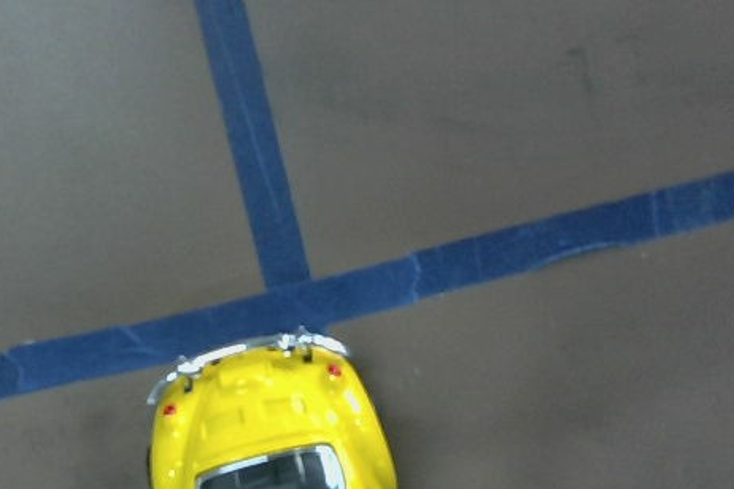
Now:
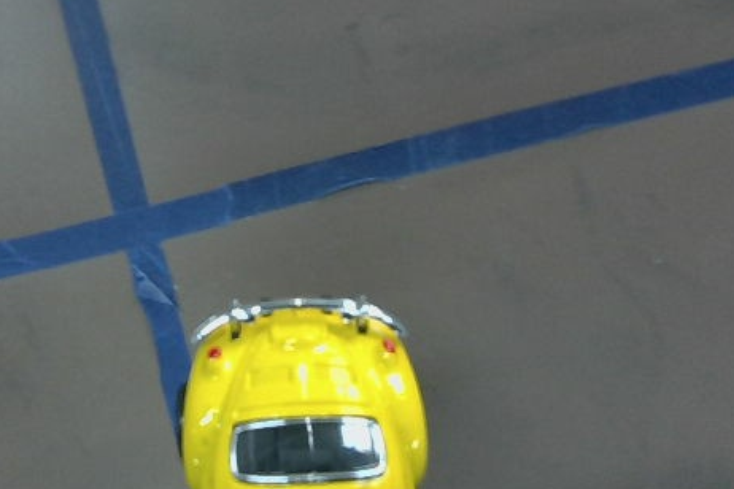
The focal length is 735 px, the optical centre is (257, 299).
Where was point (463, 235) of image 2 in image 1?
[721, 316]
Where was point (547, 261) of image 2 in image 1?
out of view
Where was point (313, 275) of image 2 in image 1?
[527, 370]
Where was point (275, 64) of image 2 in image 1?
[478, 99]
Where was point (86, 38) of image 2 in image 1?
[235, 70]
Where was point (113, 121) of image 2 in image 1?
[267, 174]
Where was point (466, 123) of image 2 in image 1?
[726, 171]
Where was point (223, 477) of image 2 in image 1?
moved
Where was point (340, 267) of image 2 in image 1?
[559, 358]
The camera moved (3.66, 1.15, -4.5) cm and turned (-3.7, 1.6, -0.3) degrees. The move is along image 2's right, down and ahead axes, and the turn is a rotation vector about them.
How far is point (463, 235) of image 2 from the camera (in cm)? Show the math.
Match in image 1: (721, 316)
Lens distortion: small
With the camera's turn undone = (721, 316) rotated by (3.7, -1.6, 0.3) degrees = (693, 271)
Parallax in x = 693 − 463 = 230 px
Pixels from centre = 693 − 257 = 436 px
Depth = (focal length × move right − pixels from centre × move ahead) ÷ parallax = (735 × 3.66 − 436 × (-4.5)) ÷ 230 = (2690.1 − (-1962)) ÷ 230 = 4652.1 ÷ 230 = 20.2 cm
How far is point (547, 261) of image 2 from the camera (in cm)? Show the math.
Match in image 1: out of view, so can't triangulate
Depth by eye ≈ 20.2 cm
